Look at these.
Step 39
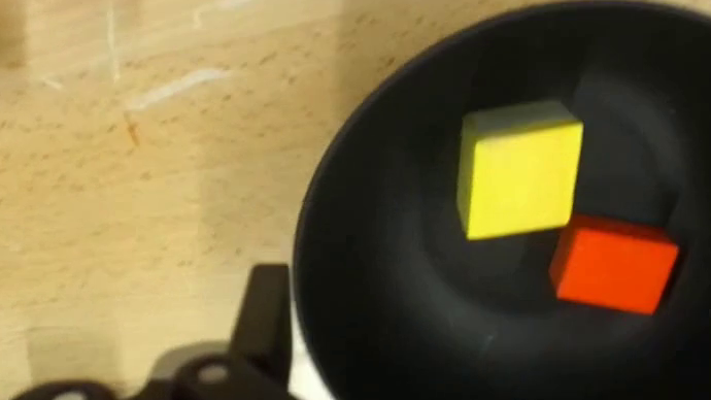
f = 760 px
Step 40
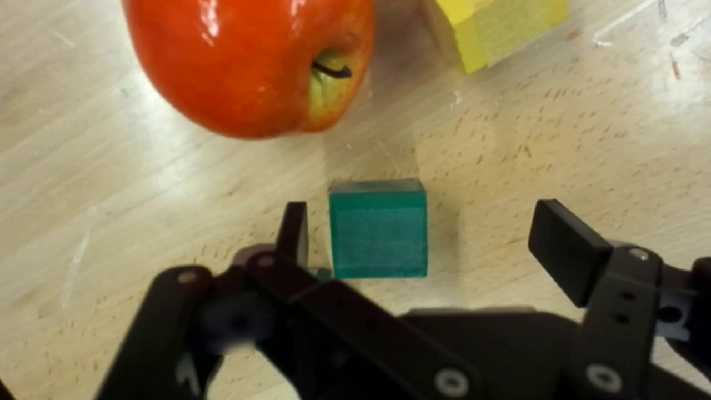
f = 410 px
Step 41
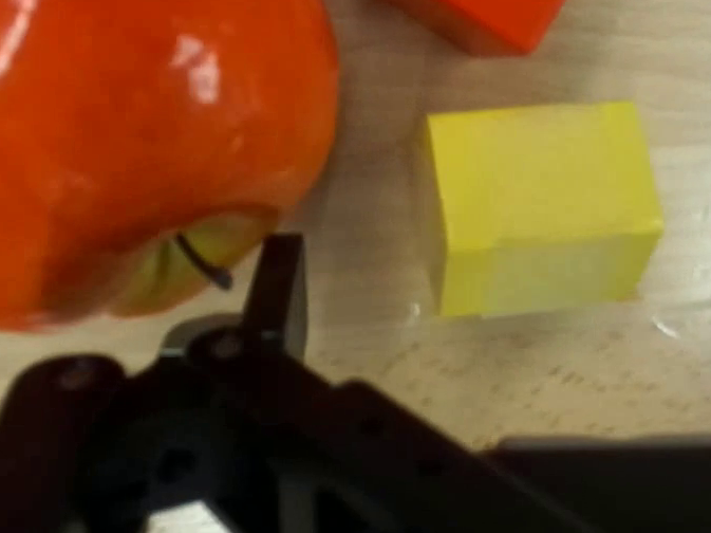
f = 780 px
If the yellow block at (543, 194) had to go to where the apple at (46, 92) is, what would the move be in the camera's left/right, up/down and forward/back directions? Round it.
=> left by 3 inches, up by 0 inches and back by 2 inches
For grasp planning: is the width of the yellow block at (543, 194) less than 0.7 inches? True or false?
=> false
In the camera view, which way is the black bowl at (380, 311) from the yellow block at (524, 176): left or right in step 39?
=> left
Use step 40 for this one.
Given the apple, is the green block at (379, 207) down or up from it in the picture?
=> down
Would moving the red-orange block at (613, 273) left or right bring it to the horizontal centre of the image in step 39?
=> left
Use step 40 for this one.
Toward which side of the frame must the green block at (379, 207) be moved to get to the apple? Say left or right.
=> left
